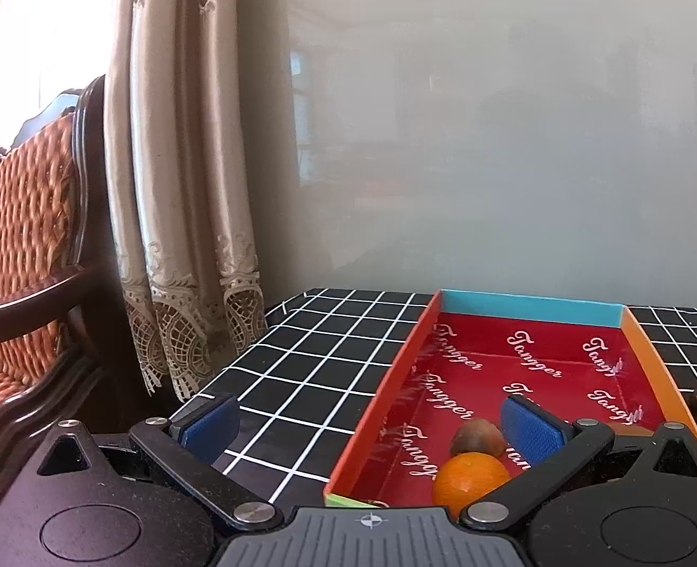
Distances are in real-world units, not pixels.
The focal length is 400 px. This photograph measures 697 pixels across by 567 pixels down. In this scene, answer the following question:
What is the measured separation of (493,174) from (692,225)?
30.1cm

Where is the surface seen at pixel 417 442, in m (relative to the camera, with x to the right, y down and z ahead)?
(0.044, 0.103, 0.241)

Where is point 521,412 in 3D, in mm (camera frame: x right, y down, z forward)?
(56, 42, 116)

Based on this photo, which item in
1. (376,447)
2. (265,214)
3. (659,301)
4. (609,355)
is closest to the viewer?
(376,447)

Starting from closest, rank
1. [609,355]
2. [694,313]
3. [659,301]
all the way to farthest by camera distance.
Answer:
[609,355] < [694,313] < [659,301]

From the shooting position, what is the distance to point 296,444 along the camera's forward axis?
251 millimetres

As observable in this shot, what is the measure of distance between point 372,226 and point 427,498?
0.418m

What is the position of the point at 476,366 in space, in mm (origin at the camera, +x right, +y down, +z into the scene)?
(110, 71, 326)

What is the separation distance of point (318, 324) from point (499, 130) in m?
0.333

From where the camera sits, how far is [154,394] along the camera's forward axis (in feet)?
1.818

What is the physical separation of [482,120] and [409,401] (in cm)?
38.3

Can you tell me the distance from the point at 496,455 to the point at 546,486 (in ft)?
0.492

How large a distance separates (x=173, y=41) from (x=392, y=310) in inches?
18.73

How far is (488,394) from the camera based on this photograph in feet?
0.928

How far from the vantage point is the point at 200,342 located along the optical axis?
54.1 cm

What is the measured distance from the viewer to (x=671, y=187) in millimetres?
390

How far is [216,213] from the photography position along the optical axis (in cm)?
53.9

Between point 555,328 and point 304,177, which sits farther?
point 304,177

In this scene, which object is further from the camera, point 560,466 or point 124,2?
point 124,2

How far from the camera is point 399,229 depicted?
54.9 cm

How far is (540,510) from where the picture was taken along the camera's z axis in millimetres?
55

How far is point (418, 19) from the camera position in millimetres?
449

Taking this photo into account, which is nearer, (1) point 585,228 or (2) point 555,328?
(2) point 555,328
